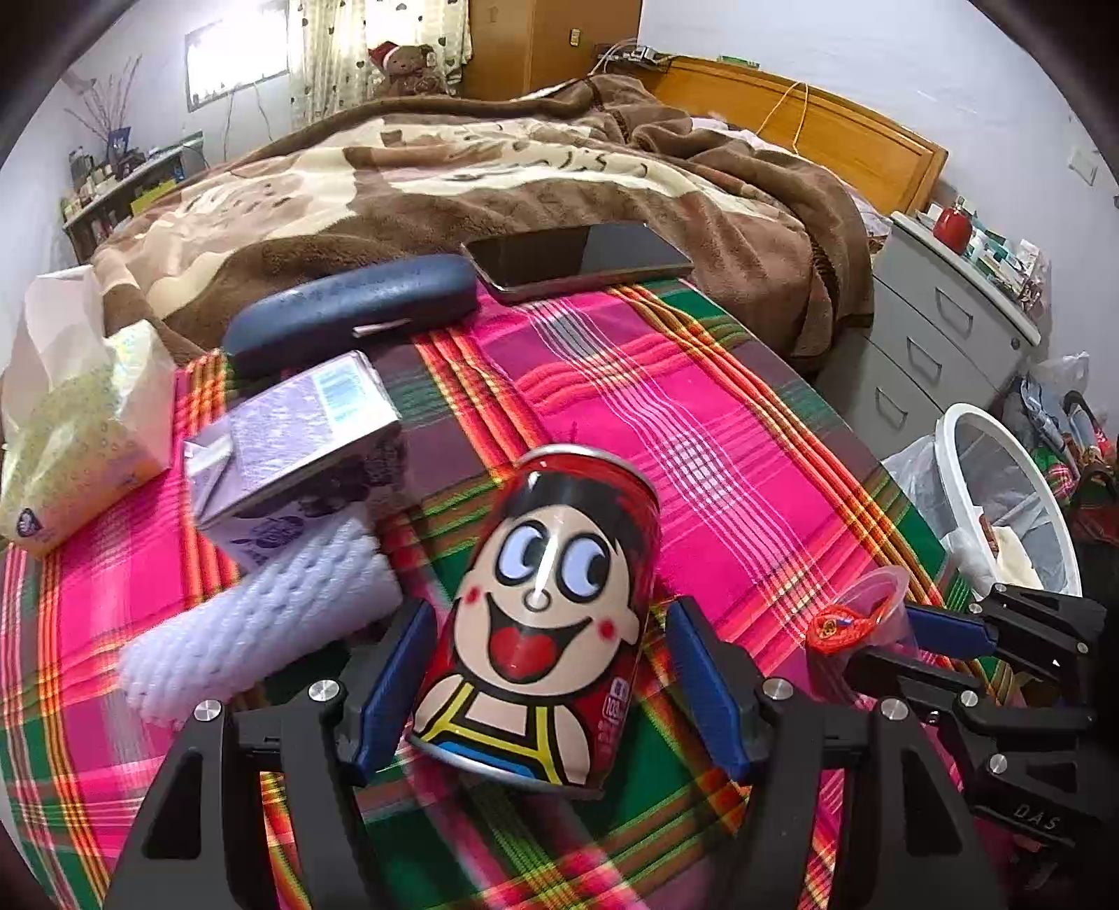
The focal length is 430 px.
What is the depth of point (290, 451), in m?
0.10
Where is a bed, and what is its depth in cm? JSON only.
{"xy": [489, 188], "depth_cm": 42.6}
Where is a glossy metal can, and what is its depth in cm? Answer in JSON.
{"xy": [552, 617], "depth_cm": 8.7}
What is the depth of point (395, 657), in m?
0.09
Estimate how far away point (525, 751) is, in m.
0.07
